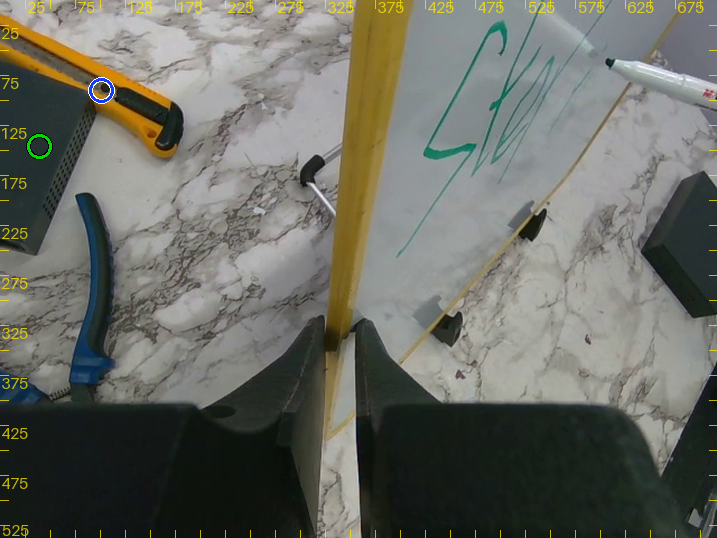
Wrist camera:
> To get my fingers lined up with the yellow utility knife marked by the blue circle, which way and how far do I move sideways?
Roughly 6.2 inches to the left for the yellow utility knife marked by the blue circle.
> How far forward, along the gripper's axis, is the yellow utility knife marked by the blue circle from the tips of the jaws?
Approximately 7.3 inches.
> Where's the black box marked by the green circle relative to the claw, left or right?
My answer: left.
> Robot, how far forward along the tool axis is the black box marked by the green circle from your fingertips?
5.2 inches or so.
